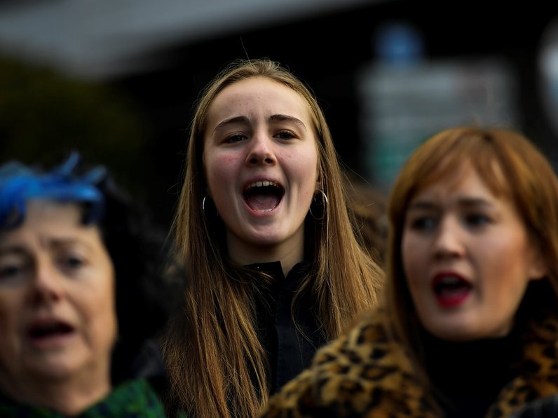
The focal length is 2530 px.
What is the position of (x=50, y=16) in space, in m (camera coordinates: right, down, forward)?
(-5.19, -4.37, 57.34)

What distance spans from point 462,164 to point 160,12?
47.9 m

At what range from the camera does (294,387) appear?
20.4ft

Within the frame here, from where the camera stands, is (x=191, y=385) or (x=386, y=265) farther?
(x=191, y=385)

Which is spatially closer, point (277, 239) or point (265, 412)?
point (265, 412)

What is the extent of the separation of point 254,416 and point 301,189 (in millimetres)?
983

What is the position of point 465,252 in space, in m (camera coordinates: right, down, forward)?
(0.44, 0.10, 5.95)

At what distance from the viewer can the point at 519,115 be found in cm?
4738

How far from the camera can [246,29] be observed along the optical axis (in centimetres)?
5228

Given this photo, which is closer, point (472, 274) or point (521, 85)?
point (472, 274)

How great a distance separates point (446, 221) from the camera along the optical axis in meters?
5.98

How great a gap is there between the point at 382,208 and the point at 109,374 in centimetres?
686

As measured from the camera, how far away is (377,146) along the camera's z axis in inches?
1319

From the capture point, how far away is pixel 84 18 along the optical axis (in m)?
56.3

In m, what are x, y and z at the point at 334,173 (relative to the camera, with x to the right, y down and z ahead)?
(0.19, -0.13, 8.91)

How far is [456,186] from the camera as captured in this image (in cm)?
603

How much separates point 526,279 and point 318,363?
1.79ft

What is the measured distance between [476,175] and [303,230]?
2765mm

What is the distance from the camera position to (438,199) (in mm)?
6044

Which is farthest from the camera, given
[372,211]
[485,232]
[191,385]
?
[372,211]

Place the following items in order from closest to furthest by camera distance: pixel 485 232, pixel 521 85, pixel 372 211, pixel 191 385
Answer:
1. pixel 485 232
2. pixel 191 385
3. pixel 372 211
4. pixel 521 85

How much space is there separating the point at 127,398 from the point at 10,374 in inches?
10.6

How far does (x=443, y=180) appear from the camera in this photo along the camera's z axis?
239 inches
